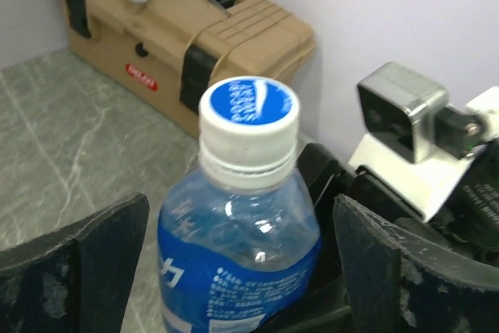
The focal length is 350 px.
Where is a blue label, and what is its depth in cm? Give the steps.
Pixel: (251, 101)
Endpoints: (210, 102), (291, 102)
Size in pixels = 291 - 210 = 81 px
Real size ≈ 2.4 cm
Depth = focal length × real size / size in pixels = 350 × 2.4 / 81 = 10.4 cm
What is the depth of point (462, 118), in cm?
16.4
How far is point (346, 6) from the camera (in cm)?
61.5
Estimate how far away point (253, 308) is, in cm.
13.0
